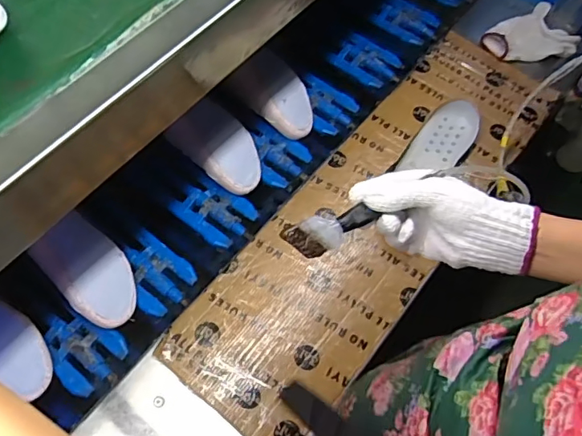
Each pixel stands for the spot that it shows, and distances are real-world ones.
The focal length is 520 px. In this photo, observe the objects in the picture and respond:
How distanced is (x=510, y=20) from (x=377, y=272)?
1.746ft

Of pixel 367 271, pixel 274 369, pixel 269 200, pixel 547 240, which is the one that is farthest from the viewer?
pixel 269 200

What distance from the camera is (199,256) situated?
0.94 metres

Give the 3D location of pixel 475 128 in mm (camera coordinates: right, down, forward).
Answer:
(288, -140, 819)

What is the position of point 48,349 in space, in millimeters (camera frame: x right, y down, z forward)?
(-325, 176, 687)

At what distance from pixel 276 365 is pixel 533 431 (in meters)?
0.45

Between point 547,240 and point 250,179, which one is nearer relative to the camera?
point 547,240

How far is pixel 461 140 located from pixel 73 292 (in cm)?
61.3

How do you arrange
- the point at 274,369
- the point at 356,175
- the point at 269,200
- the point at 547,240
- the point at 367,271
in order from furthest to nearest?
the point at 269,200, the point at 356,175, the point at 367,271, the point at 274,369, the point at 547,240

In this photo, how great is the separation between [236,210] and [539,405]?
601 mm

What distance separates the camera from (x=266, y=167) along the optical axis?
0.85 m

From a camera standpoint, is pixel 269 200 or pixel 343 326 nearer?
pixel 343 326

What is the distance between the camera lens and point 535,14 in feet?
3.05

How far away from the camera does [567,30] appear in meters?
0.93

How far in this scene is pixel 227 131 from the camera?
2.707ft

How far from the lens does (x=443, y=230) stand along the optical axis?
1.521 feet

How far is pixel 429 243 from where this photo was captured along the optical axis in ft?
1.60

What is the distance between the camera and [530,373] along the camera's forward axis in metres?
0.29

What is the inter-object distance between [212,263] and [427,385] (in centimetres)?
56.7

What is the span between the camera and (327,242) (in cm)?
47.1

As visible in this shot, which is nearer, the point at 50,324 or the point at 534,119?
the point at 50,324

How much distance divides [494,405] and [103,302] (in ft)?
1.66

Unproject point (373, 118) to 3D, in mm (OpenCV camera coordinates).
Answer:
(136, -164, 859)
